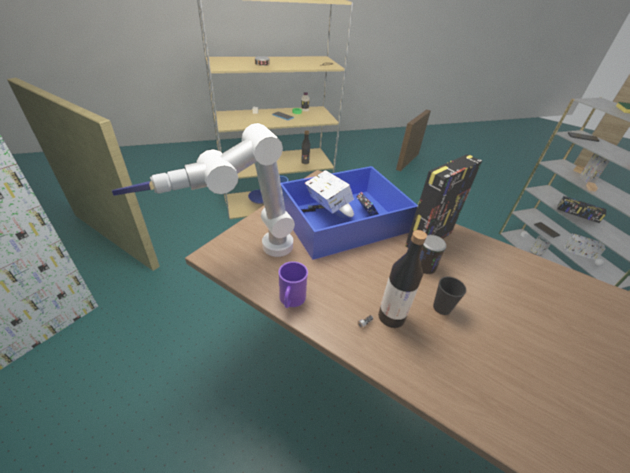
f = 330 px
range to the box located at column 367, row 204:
1235mm
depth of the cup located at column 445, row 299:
900mm
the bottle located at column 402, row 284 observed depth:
792mm
